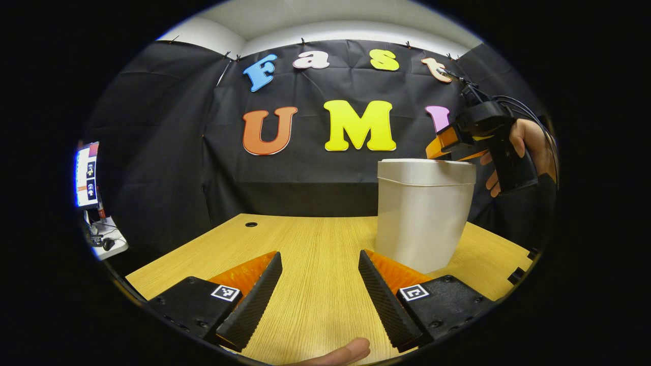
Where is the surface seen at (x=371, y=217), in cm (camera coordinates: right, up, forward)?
(20.8, -15.1, 67.8)

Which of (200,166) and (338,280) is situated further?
(200,166)

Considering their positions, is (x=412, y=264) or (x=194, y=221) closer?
(x=412, y=264)

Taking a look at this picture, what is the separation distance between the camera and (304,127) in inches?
27.82

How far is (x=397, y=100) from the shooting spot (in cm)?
68.1

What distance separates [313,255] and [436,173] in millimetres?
357

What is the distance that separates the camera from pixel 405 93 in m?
0.68

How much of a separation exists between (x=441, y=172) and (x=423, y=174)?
3.5 centimetres

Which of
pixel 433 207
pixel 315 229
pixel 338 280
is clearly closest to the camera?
pixel 433 207

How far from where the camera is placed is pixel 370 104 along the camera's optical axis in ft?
2.25

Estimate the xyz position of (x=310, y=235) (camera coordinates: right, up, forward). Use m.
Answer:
(-0.045, -0.182, 0.519)

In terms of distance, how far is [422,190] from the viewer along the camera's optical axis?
0.722ft

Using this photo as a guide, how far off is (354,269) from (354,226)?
0.26 m

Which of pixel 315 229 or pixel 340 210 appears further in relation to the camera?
pixel 340 210

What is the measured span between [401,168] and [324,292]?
29.7 cm

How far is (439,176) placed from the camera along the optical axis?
21.0cm

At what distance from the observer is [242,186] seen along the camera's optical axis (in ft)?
2.36

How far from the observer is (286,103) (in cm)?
70.4

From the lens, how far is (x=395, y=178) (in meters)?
0.28

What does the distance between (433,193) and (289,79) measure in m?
0.91

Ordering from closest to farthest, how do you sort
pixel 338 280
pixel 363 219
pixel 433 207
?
1. pixel 433 207
2. pixel 338 280
3. pixel 363 219

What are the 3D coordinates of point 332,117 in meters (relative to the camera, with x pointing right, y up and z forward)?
(0.041, 0.373, 0.698)
